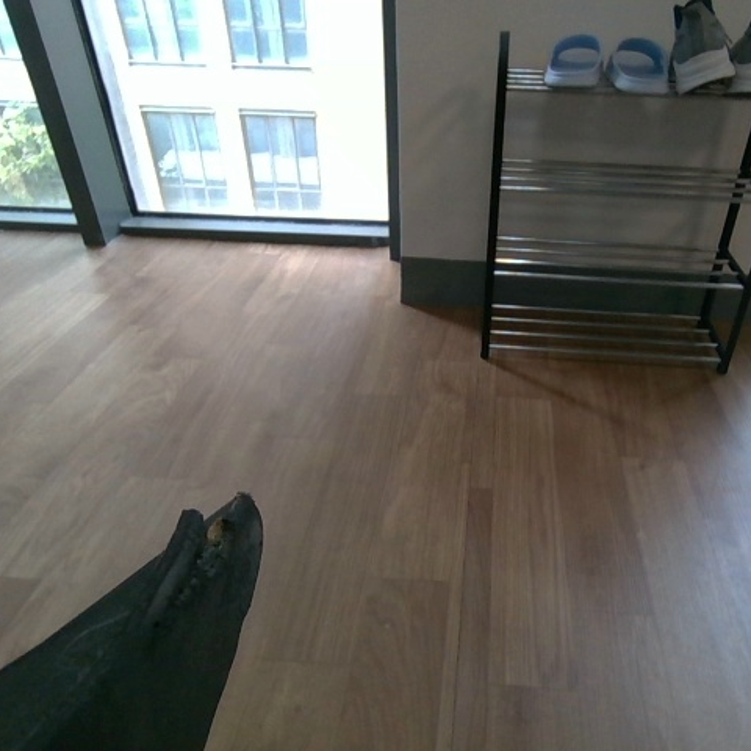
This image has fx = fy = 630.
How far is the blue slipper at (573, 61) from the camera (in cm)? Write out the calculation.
Physical size ≈ 7.7 cm
Endpoints: (551, 61), (601, 61)
Size in pixels = 601 - 551 = 50 px
Depth = focal length · physical size / size in pixels = 630 · 7.7 / 50 = 97.0 cm
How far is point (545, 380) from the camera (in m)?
1.141
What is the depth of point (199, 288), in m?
1.436
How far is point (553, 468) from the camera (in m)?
0.937
